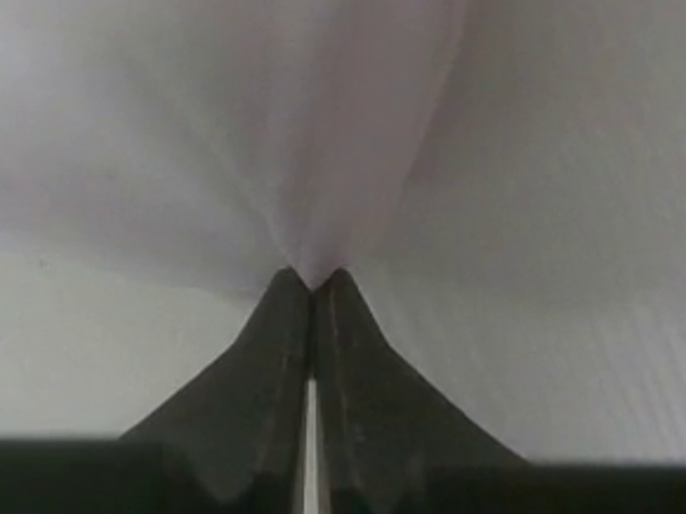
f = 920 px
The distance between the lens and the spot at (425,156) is 154 millimeters.
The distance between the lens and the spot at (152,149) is 162 millimeters.
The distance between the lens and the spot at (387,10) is 142 millimeters.
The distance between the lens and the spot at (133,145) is 162 millimeters.
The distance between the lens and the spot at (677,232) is 148 millimeters.
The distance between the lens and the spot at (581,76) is 141 millimeters.
